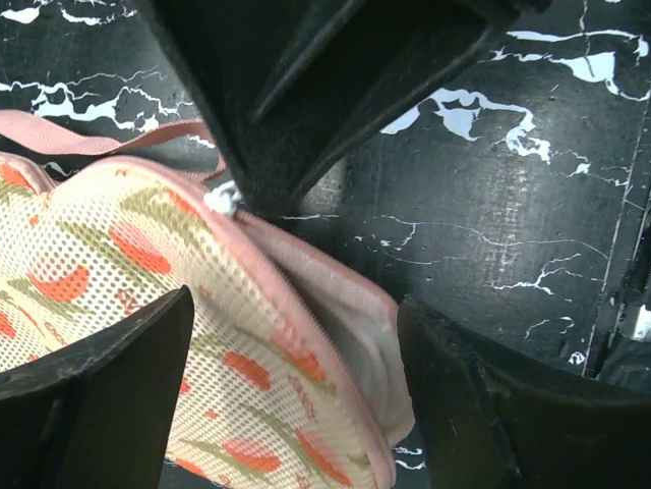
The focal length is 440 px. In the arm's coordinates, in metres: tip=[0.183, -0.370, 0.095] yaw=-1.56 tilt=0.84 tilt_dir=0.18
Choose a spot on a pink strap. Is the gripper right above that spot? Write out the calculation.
Pink strap: pixel (32, 131)
Spot straight below the gripper: (292, 304)
Error right in the picture ≈ -0.173 m
Error up in the picture ≈ 0.082 m
Picture right, in the arm's axes = (cos(yaw), sin(yaw)) = (cos(-1.56), sin(-1.56)) = (0.011, -1.000)
Picture up, in the arm's axes = (-sin(yaw), cos(yaw)) = (1.000, 0.011)
Move = error right × picture right + error up × picture up = -0.173 × (0.011, -1.000) + 0.082 × (1.000, 0.011) = (0.080, 0.174) m
Goal = tip + move = (0.183, -0.370) + (0.080, 0.174) = (0.263, -0.196) m
Distance to move = √(0.080² + 0.174²) = 0.192 m
Lined up (within 0.02 m)? 0.192 ≥ 0.02, so no
